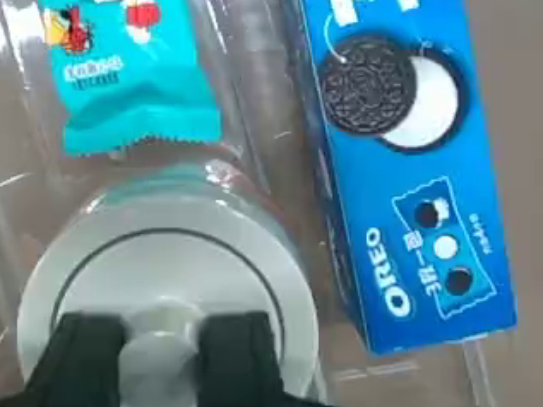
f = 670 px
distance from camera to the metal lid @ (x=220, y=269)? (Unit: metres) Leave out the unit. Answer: 0.164
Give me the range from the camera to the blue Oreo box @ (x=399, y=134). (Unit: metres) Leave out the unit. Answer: 0.260
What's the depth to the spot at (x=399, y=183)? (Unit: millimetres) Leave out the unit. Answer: 264
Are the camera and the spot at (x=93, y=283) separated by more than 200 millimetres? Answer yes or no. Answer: no
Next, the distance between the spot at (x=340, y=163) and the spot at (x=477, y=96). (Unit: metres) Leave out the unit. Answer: 0.058
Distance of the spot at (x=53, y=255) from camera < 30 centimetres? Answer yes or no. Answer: yes
